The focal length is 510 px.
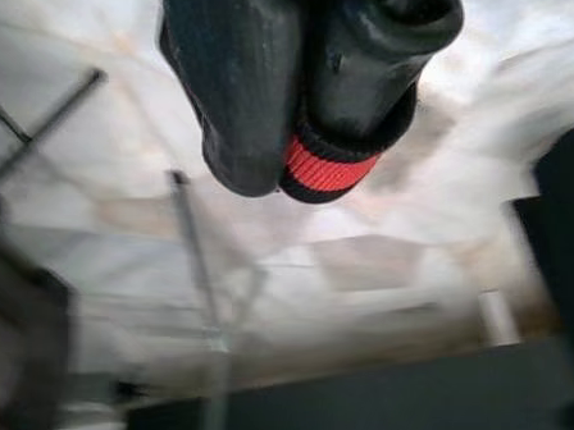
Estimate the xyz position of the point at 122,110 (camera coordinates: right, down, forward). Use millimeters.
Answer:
(-310, -196, 953)

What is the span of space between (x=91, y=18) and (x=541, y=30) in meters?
0.741

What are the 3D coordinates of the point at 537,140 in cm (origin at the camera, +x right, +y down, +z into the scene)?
(50.1, -15.0, 103.4)

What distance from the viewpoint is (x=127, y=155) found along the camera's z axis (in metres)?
1.037

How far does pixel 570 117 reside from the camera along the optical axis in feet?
3.246

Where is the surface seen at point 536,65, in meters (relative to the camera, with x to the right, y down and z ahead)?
(0.435, -0.261, 0.905)

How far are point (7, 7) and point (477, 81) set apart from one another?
0.808 metres

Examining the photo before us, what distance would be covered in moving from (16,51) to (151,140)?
0.278 m

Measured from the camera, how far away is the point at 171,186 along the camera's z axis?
111.1cm

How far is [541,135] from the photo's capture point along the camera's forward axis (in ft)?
3.354

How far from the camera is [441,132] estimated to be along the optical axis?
3.327 feet

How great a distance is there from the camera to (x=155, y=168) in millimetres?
1068

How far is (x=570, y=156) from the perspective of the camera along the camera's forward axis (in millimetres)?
838

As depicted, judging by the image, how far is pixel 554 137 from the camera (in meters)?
1.028

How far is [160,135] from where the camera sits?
100.1cm
